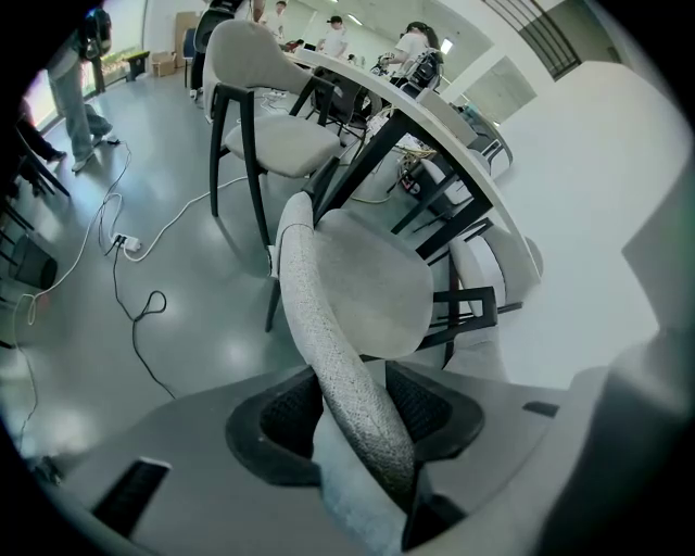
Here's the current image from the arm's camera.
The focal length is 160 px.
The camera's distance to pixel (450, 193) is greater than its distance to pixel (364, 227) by 0.586 metres.
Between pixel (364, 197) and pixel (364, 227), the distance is 0.913 metres.
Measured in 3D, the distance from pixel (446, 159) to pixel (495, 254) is 0.814 metres.
